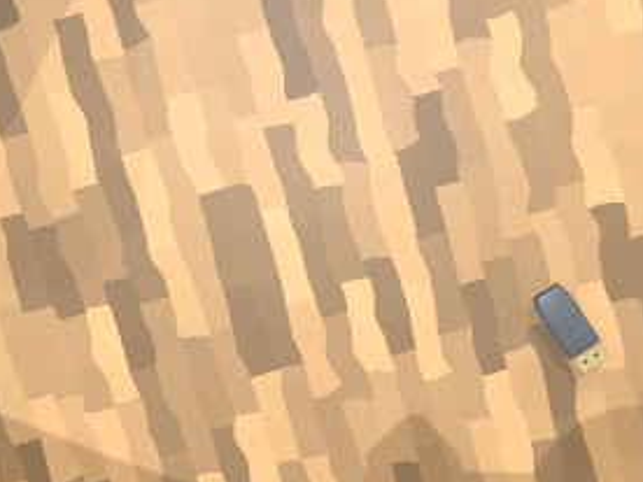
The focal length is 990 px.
Operator: What's the camera's distance to the plug located at 569,327?
A: 20.8 centimetres
B: 43.0 centimetres
Robot: B
Operator: depth of the surface at 460,343
A: 96.8 centimetres
B: 44.8 centimetres
Robot: B
Operator: please estimate depth for the surface at 609,324
A: 68.1 centimetres
B: 164.6 centimetres
C: 43.8 centimetres
D: 105.9 centimetres
Robot: C
